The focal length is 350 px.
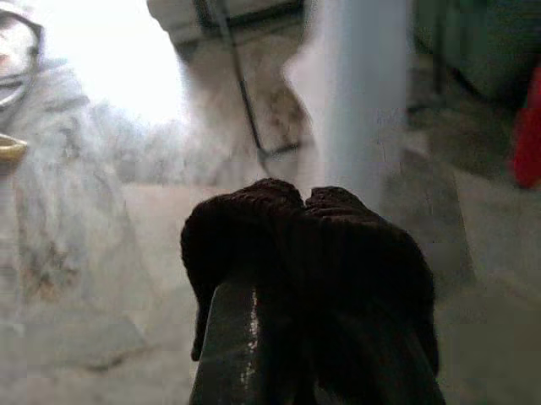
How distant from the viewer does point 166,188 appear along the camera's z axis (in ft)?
3.066

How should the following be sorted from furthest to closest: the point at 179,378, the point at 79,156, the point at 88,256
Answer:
the point at 79,156, the point at 88,256, the point at 179,378

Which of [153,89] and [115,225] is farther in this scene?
[153,89]

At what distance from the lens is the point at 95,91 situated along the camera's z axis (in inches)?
48.57

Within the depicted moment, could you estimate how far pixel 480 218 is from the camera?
0.822m

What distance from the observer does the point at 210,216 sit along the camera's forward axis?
0.065 meters

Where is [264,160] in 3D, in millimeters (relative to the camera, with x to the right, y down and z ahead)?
(-23, -114, 927)

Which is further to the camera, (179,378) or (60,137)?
(60,137)

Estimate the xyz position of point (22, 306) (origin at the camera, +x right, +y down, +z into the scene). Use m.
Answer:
(-0.578, 0.240, 0.790)

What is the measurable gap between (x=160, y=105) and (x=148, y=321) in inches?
28.43

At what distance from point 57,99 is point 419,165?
124.5cm

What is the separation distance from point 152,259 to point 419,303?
0.824 metres

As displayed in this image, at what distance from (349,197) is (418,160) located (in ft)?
2.982

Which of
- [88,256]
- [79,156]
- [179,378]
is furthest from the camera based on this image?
[79,156]

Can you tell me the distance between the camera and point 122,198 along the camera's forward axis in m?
0.933

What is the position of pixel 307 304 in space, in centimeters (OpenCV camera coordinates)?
(0.6, 1.8, 6.0)

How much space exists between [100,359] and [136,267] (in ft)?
0.663

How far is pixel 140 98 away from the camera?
1181 mm

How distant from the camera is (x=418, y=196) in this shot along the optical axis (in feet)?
2.810

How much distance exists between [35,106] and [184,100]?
0.560m

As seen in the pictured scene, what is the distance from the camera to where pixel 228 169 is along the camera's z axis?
3.114 ft

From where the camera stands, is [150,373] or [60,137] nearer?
[150,373]

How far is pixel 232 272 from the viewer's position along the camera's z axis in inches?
2.57
